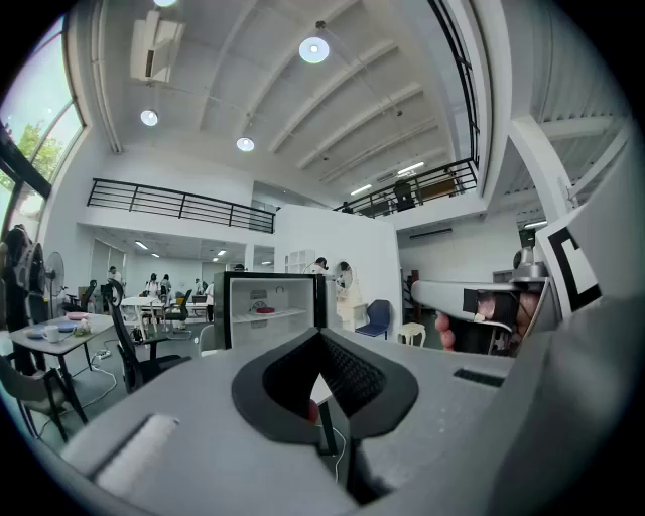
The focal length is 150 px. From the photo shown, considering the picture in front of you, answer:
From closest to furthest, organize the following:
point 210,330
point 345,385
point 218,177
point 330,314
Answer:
point 345,385
point 330,314
point 210,330
point 218,177

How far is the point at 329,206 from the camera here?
6.70 meters

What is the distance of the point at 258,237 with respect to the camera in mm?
4632

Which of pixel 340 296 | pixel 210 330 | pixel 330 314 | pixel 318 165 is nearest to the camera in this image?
pixel 330 314

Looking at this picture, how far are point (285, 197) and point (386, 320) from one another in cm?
551.5

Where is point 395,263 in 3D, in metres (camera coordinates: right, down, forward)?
(1.160, 0.143, 2.244)

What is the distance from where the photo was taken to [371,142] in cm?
457.7

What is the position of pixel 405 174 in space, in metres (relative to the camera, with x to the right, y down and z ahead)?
(3.496, -3.320, 5.434)

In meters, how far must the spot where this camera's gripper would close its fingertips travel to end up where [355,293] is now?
2.73

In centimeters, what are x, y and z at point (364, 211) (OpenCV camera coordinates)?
(128.9, -131.1, 440.0)

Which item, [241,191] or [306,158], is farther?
[306,158]

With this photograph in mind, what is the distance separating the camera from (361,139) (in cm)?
447.5

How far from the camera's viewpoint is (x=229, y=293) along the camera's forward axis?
18.02 inches

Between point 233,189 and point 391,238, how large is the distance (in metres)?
4.68

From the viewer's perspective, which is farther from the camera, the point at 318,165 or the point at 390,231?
the point at 318,165

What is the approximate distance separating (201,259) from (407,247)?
6726mm

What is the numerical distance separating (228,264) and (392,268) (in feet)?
17.56

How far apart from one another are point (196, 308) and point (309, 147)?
6373 millimetres

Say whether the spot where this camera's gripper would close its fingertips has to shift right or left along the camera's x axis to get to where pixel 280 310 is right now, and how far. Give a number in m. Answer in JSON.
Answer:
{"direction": "left", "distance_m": 0.217}

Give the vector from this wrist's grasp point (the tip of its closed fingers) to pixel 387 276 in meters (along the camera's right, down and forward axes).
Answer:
(1.054, 0.305, 2.212)

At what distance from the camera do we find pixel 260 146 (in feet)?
14.92

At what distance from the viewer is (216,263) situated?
491.7 centimetres

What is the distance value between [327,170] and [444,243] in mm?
5274

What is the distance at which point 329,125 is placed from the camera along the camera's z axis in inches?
157.07

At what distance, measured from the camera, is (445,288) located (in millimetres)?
118

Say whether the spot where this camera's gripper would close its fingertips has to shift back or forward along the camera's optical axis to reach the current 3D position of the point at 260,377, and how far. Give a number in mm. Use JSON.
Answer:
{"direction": "back", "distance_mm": 58}

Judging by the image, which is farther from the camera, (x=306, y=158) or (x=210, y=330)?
(x=306, y=158)
